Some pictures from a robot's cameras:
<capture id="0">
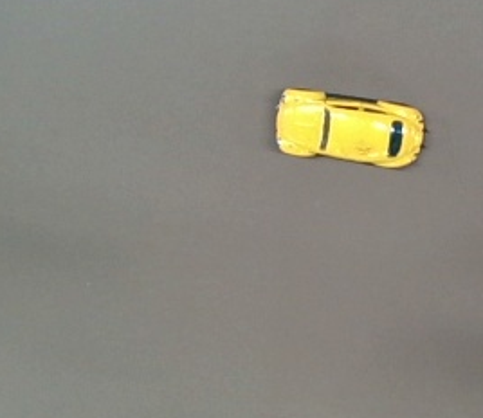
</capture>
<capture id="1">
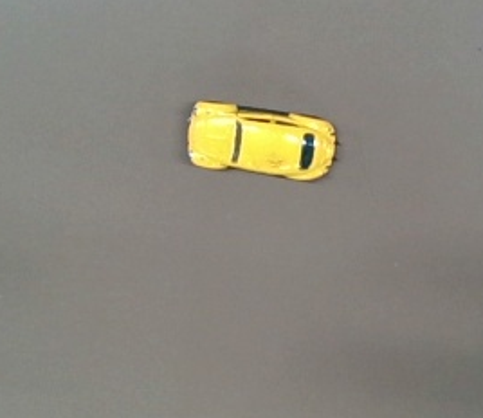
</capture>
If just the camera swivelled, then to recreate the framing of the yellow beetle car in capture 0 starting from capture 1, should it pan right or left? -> left
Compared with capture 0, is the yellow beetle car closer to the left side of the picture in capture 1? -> yes
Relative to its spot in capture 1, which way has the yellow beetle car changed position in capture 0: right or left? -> right
